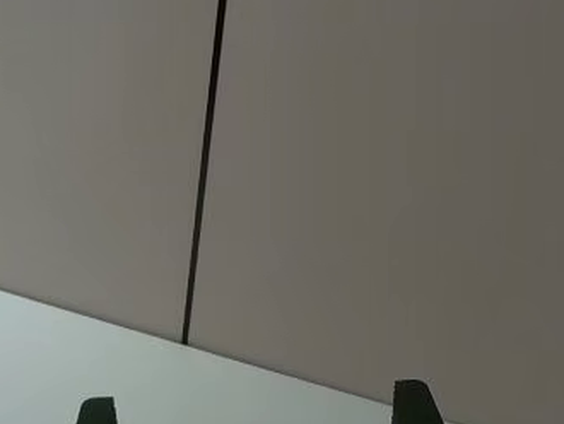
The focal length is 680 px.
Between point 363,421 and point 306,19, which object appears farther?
point 363,421

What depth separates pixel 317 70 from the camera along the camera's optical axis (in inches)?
14.02

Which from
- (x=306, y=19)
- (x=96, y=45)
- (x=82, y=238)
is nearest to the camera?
(x=306, y=19)

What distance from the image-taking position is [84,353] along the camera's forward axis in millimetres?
448

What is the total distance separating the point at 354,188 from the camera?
0.388 metres

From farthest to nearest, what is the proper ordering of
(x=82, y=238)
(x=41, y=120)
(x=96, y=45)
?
(x=82, y=238)
(x=41, y=120)
(x=96, y=45)

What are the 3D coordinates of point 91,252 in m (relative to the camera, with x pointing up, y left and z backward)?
(-0.028, 0.131, -0.456)

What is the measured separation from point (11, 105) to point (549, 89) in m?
0.307

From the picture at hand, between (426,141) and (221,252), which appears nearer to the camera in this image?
(426,141)

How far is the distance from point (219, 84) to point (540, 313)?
0.230 m

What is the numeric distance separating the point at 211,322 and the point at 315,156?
152 millimetres

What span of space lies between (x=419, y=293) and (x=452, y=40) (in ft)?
0.512

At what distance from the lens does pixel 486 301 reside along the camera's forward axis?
1.339ft

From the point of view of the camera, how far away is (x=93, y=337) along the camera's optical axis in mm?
459

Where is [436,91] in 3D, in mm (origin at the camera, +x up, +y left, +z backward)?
(61, -78, -348)

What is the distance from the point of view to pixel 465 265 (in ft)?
1.307

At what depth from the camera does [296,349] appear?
461 mm

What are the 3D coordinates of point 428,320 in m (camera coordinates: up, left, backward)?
(-0.067, -0.090, -0.424)

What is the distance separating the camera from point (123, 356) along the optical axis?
452mm

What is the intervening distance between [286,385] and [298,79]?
0.210m

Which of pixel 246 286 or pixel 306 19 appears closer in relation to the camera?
pixel 306 19

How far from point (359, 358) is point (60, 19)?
28.3cm

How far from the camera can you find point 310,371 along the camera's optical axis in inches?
18.44
